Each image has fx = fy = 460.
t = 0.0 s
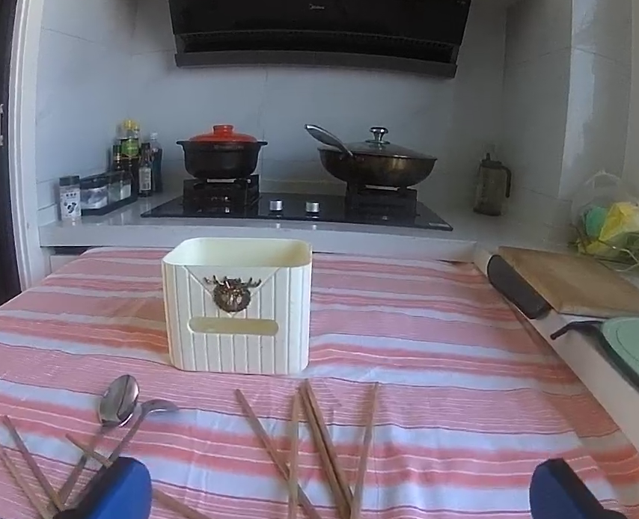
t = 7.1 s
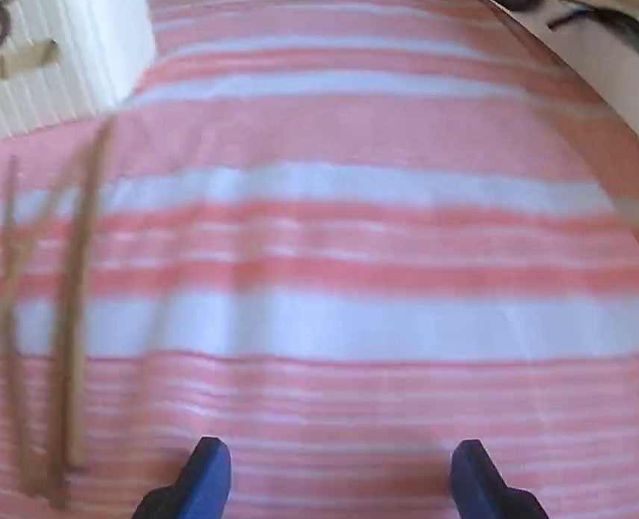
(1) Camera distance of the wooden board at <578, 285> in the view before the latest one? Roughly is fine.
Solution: That's 637 millimeters.
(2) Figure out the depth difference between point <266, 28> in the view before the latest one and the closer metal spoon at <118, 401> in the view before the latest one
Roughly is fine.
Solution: Estimated 864 millimeters.
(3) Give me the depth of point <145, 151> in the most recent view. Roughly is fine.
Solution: Somewhere near 243 millimeters.
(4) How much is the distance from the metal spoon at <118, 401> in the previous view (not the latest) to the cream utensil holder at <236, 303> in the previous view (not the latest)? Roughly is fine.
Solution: That's roughly 157 millimeters.
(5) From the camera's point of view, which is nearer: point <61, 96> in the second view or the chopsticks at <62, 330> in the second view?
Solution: It looks like the chopsticks at <62, 330> in the second view is nearer.
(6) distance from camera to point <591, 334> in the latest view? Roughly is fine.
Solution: It's about 144 millimeters away.
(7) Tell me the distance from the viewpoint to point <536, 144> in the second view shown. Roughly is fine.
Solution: About 232 millimeters from the camera.
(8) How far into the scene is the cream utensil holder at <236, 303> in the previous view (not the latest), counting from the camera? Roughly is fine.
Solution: Looks like 472 millimeters.
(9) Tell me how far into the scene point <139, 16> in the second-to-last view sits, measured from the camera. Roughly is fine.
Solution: The depth is 1385 millimeters.
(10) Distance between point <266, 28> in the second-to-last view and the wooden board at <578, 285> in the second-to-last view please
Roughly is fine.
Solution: Looks like 1122 millimeters.
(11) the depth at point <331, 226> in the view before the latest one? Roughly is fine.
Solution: Around 1025 millimeters.
